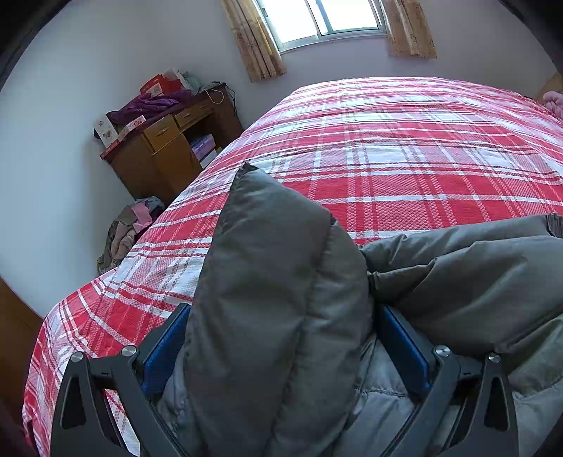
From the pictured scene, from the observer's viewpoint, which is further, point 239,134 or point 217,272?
point 239,134

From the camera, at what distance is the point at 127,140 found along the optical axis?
98.7cm

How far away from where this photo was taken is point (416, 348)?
0.064 meters

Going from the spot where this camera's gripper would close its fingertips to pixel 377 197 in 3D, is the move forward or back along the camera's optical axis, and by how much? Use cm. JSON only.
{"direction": "forward", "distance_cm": 4.1}

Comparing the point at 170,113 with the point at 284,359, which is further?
the point at 170,113

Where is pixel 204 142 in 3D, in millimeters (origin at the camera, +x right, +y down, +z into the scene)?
(-628, -783, 1518)

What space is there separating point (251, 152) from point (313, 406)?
361 mm

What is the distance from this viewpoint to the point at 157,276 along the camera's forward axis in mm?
192

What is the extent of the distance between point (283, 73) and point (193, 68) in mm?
954

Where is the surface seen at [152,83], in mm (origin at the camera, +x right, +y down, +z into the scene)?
(-1138, -1371, 1236)

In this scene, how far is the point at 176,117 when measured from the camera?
3.876 ft

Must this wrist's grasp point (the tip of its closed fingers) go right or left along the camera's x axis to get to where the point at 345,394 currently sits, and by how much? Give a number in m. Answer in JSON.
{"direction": "right", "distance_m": 0.024}

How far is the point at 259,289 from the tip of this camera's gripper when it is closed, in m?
0.058

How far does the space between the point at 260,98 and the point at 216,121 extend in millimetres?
474

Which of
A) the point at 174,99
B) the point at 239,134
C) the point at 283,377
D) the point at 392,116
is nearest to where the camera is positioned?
the point at 283,377

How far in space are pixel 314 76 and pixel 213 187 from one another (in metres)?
1.771

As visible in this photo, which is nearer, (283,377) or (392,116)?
(283,377)

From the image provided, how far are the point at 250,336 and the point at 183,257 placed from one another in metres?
0.158

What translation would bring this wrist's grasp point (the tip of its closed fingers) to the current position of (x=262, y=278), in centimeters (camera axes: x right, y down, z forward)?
(-0.7, -2.1, -5.3)

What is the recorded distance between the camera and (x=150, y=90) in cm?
126.8

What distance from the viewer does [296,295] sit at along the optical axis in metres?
0.078

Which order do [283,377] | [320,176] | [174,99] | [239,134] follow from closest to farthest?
[283,377] < [320,176] < [174,99] < [239,134]

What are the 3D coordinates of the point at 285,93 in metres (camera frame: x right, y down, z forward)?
(0.014, -1.313, 1.610)

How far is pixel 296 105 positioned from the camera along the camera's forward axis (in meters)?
0.564

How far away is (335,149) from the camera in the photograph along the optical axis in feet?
0.842

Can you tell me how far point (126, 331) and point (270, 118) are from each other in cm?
55.8

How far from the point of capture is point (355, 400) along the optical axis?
70 millimetres
